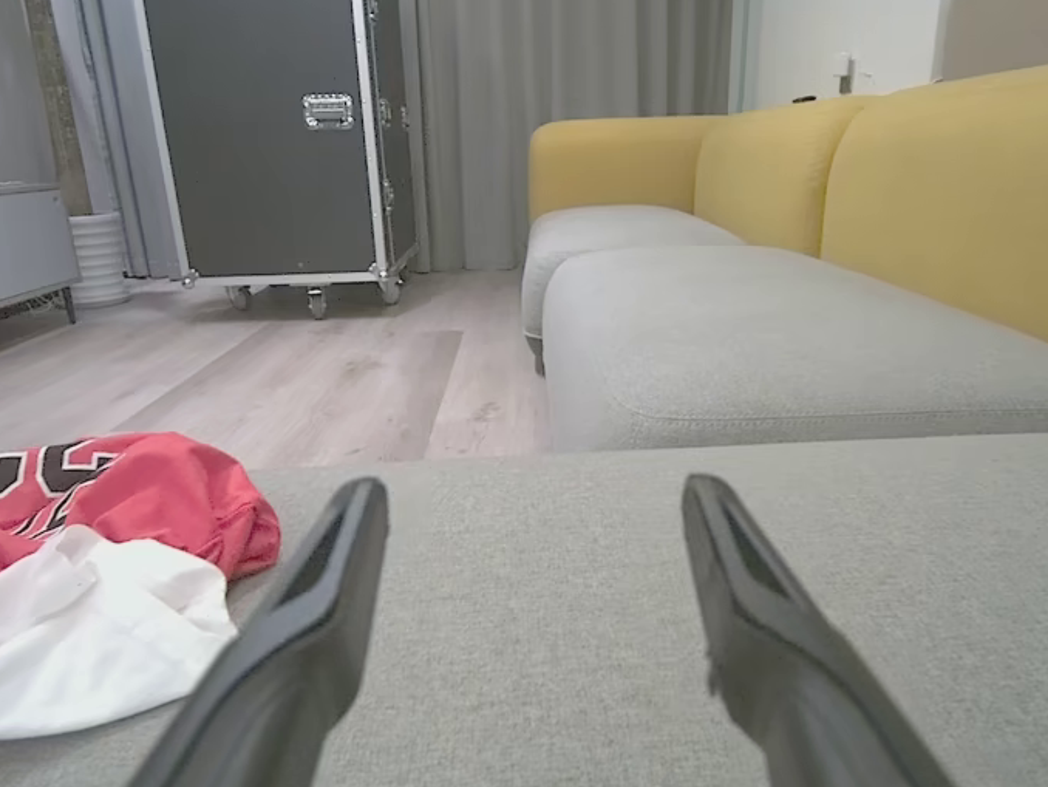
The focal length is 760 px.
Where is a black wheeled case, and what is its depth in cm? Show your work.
Pixel: (268, 82)
Edges: (162, 124), (375, 89)
Size in pixels = √((375 - 162)² + (124 - 89)²) = 216 px
True size ≈ 71.7 cm
Distance from the camera = focal length · true size / size in pixels = 760 · 71.7 / 216 = 252.3 cm
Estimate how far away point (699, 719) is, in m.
0.264
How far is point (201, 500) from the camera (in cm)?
35.5
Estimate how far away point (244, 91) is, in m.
2.447
